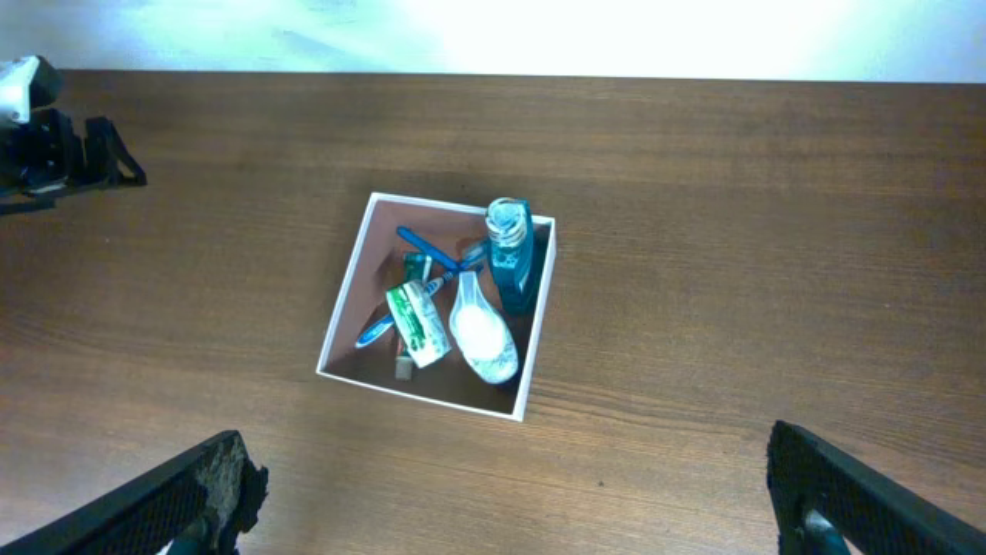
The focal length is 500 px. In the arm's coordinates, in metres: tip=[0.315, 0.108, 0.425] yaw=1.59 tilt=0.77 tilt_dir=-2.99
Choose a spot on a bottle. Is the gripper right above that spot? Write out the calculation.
Bottle: pixel (509, 213)
Going straight down, the gripper lands at: (545, 452)
Error right in the picture ≈ -0.020 m
Error up in the picture ≈ 0.180 m
Picture right, in the arm's axes = (cos(yaw), sin(yaw)) = (cos(1.59), sin(1.59)) = (-0.019, 1.000)
Picture up, in the arm's axes = (-sin(yaw), cos(yaw)) = (-1.000, -0.019)
Move = error right · picture right + error up · picture up = -0.020 · (-0.019, 1.000) + 0.180 · (-1.000, -0.019) = (-0.180, -0.023) m
Target = tip + move = (0.315, 0.108) + (-0.180, -0.023) = (0.135, 0.085) m
Distance to move = √((-0.180)² + (-0.023)²) = 0.181 m
Lined up (within 0.02 m)? 0.181 ≥ 0.02, so no
